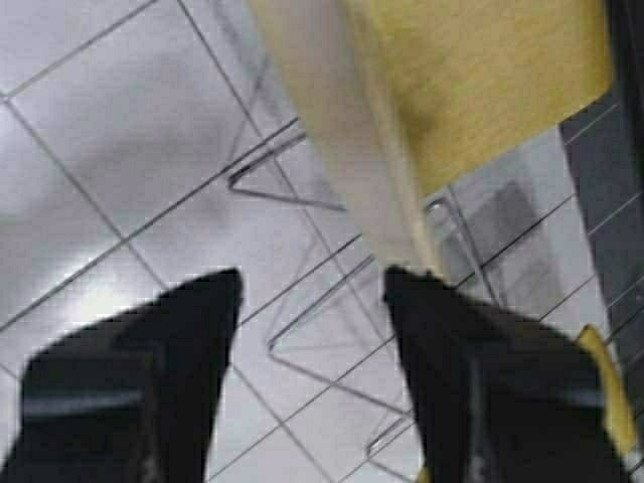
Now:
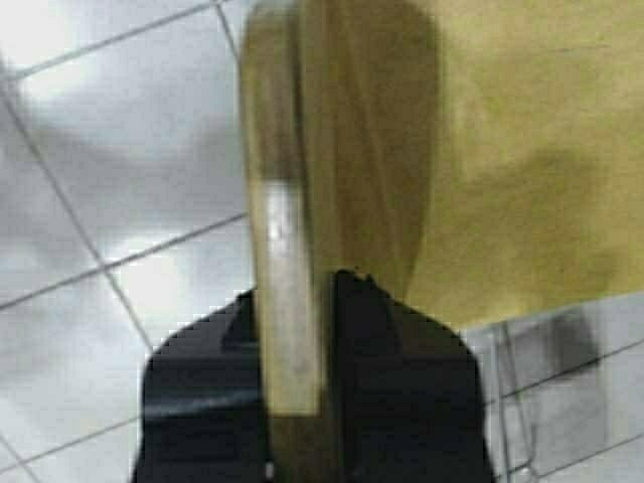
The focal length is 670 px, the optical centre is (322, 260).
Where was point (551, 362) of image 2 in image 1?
[503, 234]
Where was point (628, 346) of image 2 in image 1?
[559, 207]
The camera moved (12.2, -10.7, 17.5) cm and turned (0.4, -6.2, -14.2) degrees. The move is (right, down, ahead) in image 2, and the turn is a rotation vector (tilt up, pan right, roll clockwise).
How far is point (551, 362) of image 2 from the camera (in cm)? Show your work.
In image 1: (503, 234)
Lens distortion: small
Corrected for the turn = (503, 234) rotated by (-0.4, 6.2, 14.2) degrees = (583, 294)
Disparity in y = 294 - 362 = -68 px
Pixels from centre = 294 - 260 = 34 px
Depth = (focal length * move down - pixels from centre * move ahead) / disparity = (670 * (-10.7) - 34 * 17.5) / (-68) = (-7169 - 595) / (-68) = -7764 / (-68) = 114.2 cm
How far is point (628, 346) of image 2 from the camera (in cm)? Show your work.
In image 1: (559, 207)
Lens distortion: small
Corrected for the turn = (559, 207) rotated by (-0.4, 6.2, 14.2) degrees = (649, 281)
Disparity in y = 281 - 346 = -65 px
Pixels from centre = 281 - 260 = 21 px
Depth = (focal length * move down - pixels from centre * move ahead) / disparity = (670 * (-10.7) - 21 * 17.5) / (-65) = (-7169 - 367.5) / (-65) = -7536.5 / (-65) = 115.9 cm
